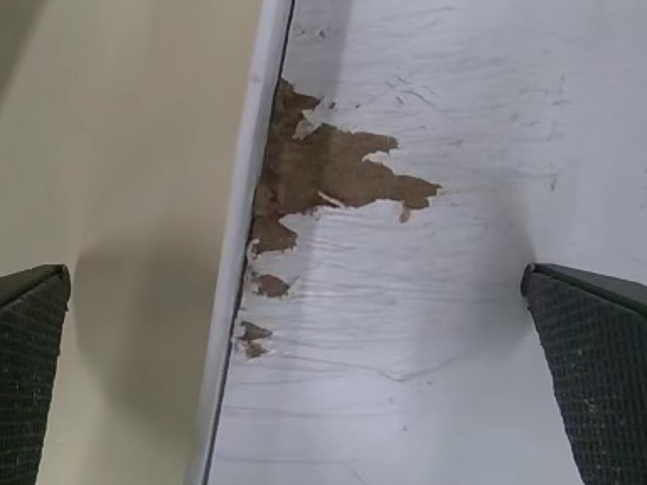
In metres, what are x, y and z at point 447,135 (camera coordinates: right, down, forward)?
(0.019, -0.017, 0.108)

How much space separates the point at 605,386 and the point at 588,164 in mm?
43

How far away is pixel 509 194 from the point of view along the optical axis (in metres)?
0.109

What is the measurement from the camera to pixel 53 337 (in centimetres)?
8.7

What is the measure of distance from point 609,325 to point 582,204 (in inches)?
1.36

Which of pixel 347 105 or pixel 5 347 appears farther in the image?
pixel 347 105

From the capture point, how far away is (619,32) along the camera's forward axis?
0.382 feet

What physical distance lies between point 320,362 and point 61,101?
0.062m

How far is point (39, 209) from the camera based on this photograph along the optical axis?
107mm

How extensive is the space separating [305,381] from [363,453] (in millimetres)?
15

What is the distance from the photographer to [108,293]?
107mm

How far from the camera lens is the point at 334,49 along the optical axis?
10.5cm

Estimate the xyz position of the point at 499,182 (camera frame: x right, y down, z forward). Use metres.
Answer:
(0.027, -0.009, 0.109)

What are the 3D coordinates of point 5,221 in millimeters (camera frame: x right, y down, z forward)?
(-53, -4, 106)

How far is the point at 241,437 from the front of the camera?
0.350 ft

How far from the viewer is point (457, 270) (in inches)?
4.28

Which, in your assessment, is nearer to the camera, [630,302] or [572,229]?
[630,302]

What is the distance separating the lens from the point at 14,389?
74mm

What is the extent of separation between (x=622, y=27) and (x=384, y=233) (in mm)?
54
